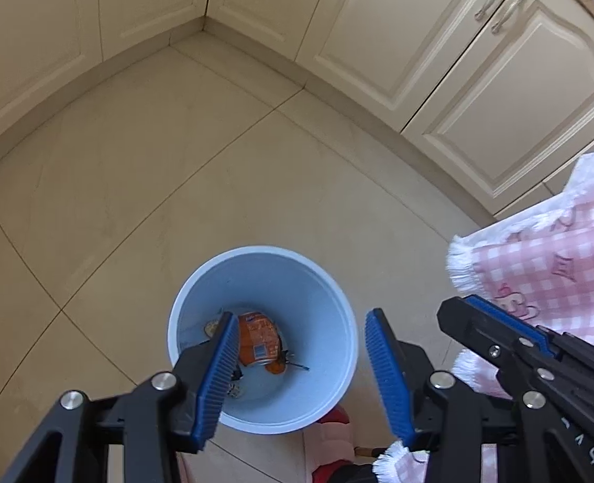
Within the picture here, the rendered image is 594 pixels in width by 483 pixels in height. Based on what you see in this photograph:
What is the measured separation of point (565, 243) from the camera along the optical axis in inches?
8.04

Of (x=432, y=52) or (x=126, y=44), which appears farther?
(x=126, y=44)

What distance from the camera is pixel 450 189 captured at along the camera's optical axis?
0.94 metres

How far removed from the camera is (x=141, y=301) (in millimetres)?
579

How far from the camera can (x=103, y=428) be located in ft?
0.21

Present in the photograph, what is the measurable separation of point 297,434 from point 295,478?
9.8 cm

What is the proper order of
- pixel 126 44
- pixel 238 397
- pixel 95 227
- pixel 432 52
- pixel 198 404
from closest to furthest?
1. pixel 198 404
2. pixel 238 397
3. pixel 95 227
4. pixel 432 52
5. pixel 126 44

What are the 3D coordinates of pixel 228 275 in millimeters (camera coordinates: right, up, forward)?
(-98, -48, 454)

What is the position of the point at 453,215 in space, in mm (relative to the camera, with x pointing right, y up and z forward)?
(505, 82, 952)

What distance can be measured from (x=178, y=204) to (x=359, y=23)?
0.66m

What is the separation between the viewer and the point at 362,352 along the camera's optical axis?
0.68 m

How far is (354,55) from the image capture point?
2.591 ft

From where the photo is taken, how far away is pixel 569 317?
0.704 ft

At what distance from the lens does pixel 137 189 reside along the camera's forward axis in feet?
2.20

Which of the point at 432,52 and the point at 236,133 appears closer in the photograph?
the point at 432,52

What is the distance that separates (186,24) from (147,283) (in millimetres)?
888

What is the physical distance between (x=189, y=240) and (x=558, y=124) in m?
0.94

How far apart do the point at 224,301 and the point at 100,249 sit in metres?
0.30

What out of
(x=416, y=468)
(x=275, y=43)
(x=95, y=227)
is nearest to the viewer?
(x=416, y=468)

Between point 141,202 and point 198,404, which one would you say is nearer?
point 198,404

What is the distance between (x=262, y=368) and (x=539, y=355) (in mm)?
565

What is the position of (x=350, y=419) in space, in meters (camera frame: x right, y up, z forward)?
(0.112, -0.375, 0.602)

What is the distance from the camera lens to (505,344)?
0.341 feet
